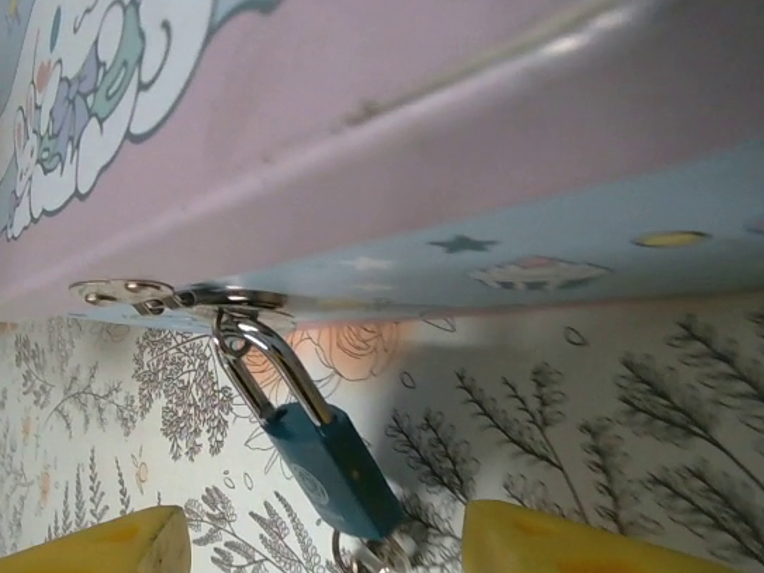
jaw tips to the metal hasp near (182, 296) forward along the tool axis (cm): 1.2
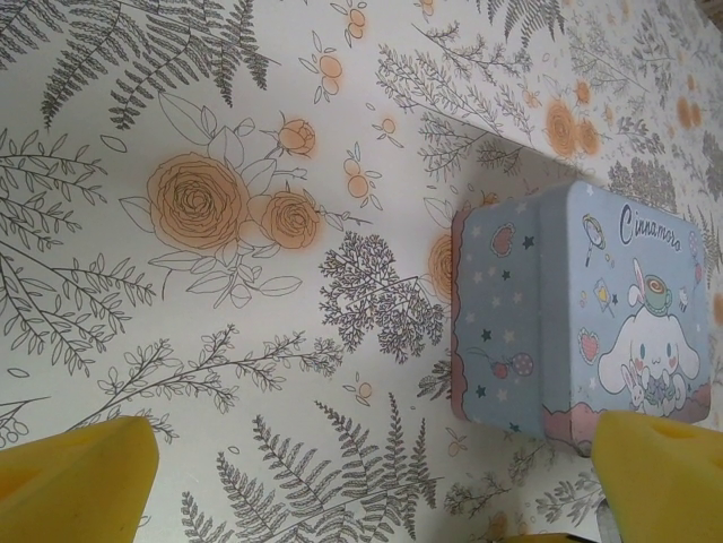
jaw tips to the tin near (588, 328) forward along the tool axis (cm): 10.2
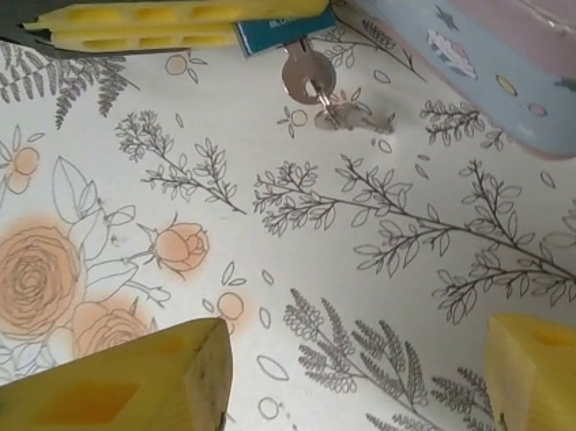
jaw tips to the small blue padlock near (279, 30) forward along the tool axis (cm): 5.7
